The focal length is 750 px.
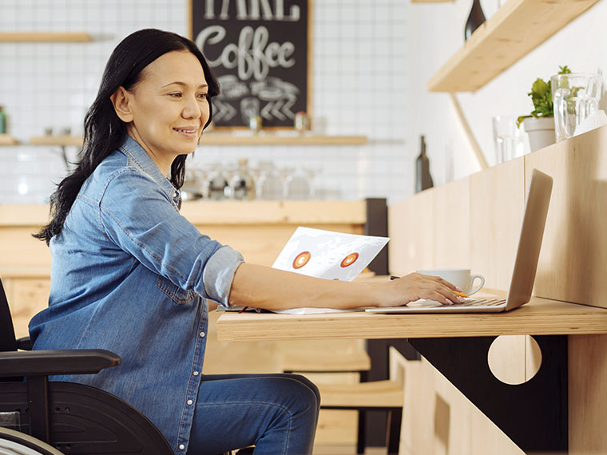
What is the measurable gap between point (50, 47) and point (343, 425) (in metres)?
2.74

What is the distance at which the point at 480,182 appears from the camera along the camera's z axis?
1.74 m

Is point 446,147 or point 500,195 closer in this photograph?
point 500,195

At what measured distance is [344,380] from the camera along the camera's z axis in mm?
2986

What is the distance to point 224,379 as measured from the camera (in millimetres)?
1315

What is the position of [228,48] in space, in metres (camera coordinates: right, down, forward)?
(-0.43, -1.03, 4.33)

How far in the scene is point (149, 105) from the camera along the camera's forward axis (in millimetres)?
1353

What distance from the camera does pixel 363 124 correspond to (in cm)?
441

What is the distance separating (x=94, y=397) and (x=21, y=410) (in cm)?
12

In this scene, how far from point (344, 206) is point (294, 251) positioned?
5.25 ft

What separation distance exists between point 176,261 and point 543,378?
0.66 meters

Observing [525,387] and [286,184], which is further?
[286,184]

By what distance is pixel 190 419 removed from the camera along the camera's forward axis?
4.02 feet

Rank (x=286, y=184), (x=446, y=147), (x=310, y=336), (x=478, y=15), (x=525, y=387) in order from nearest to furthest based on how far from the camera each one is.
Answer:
(x=310, y=336)
(x=525, y=387)
(x=478, y=15)
(x=446, y=147)
(x=286, y=184)

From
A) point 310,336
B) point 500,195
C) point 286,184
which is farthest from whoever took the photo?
point 286,184

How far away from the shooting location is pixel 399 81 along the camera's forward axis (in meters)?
4.42

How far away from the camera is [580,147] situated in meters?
1.26

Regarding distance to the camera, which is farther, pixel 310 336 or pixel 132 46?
pixel 132 46

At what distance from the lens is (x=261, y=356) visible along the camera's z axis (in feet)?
10.1

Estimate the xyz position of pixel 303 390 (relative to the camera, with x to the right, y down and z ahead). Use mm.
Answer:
(0, 271, 1256)

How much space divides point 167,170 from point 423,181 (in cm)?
176

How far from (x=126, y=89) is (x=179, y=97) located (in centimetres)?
10

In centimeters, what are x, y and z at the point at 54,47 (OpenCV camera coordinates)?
(-143, -104, 426)
